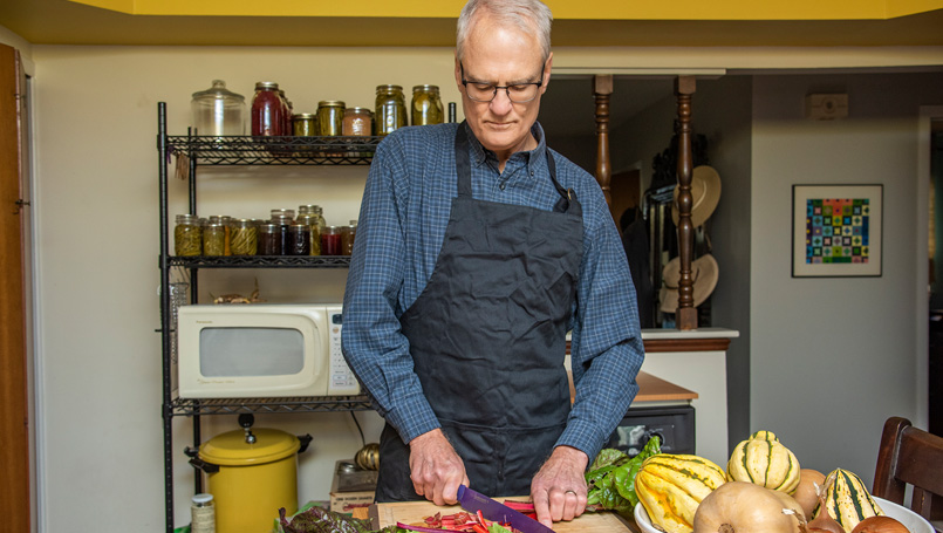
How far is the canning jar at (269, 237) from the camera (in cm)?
265.4
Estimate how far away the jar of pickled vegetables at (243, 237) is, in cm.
265.2
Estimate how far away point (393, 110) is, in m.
2.666
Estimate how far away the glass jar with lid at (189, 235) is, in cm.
263.9
